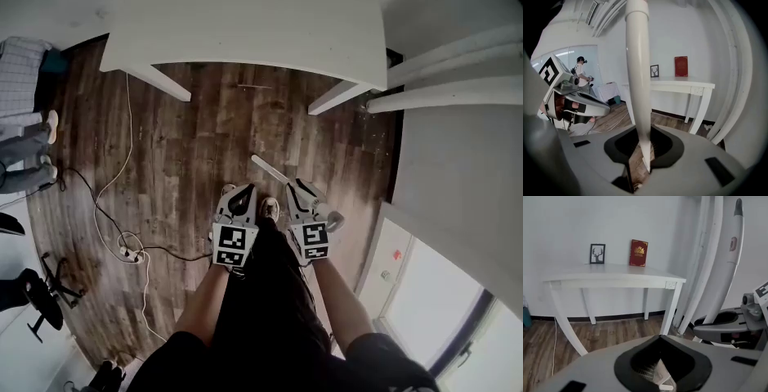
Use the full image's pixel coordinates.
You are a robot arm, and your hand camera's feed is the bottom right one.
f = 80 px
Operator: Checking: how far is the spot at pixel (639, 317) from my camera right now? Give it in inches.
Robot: 45.5 in
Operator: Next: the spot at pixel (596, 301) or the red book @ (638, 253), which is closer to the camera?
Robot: The red book @ (638, 253)
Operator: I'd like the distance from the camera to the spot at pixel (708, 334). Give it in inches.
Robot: 4.2 in
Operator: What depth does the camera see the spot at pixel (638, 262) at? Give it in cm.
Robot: 82.7 cm
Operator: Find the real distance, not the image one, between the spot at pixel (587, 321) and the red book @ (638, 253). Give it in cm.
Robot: 108.0 cm
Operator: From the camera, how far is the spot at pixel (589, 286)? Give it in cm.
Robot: 32.8 cm
